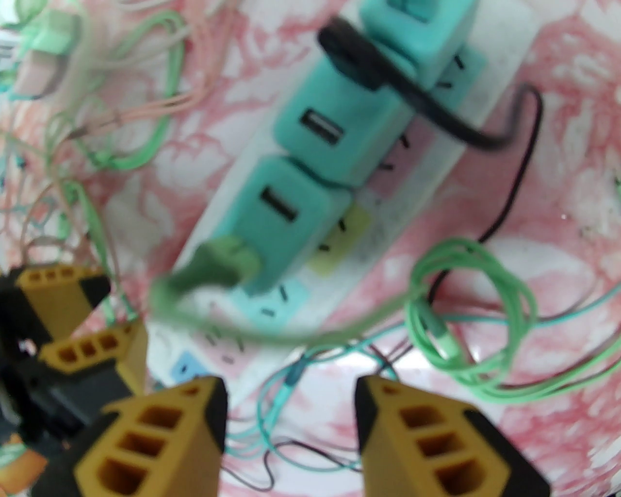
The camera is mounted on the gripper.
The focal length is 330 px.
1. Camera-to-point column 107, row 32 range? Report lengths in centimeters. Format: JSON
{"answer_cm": 21.6}
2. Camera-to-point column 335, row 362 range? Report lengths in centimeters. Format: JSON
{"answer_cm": 17.3}
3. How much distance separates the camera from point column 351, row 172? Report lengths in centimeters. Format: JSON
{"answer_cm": 8.2}
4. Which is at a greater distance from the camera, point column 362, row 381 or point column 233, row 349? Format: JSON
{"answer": "point column 233, row 349"}
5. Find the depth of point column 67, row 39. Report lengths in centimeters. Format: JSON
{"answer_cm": 17.9}
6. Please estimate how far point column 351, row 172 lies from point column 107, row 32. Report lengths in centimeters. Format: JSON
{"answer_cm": 28.9}
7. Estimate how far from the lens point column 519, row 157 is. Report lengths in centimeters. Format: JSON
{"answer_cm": 12.0}
